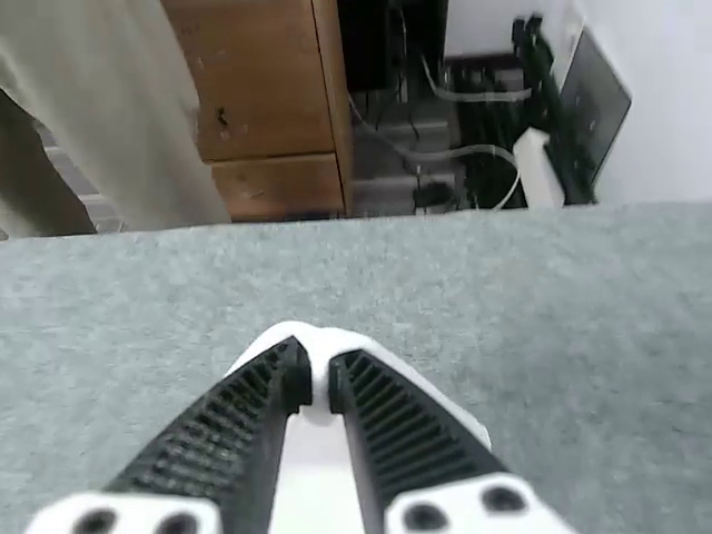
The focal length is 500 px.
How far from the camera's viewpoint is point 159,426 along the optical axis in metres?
0.376

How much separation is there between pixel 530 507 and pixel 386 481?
2.3 centimetres

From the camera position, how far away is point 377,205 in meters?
1.225

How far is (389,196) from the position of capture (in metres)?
1.233

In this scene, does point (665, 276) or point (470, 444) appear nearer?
point (470, 444)

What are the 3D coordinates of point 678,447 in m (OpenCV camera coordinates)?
(0.200, 0.114, 0.307)

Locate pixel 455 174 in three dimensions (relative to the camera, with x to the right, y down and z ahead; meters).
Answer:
(0.258, -0.211, 1.232)

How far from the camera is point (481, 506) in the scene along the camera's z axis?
7.4 centimetres

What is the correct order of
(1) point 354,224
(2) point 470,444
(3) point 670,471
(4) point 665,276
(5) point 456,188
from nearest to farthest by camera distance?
(2) point 470,444
(3) point 670,471
(4) point 665,276
(1) point 354,224
(5) point 456,188

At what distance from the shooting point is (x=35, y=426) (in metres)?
0.395

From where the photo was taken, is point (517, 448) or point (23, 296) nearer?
point (517, 448)

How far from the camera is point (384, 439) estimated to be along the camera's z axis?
9.3cm

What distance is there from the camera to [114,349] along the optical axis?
1.372 feet

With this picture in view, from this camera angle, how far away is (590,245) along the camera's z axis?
1.288ft

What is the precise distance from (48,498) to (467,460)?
39.1 cm

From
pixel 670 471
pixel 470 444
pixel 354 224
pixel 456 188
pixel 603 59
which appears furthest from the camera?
pixel 456 188

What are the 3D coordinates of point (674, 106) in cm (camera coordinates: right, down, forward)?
(46.5, -22.1, 72.4)

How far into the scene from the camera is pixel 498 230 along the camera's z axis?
413mm

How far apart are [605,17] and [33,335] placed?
98.3 cm

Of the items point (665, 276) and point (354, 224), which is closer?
point (665, 276)

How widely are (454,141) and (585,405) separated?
104.0 centimetres

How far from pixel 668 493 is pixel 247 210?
3.408ft

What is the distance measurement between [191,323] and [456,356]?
21.4 centimetres
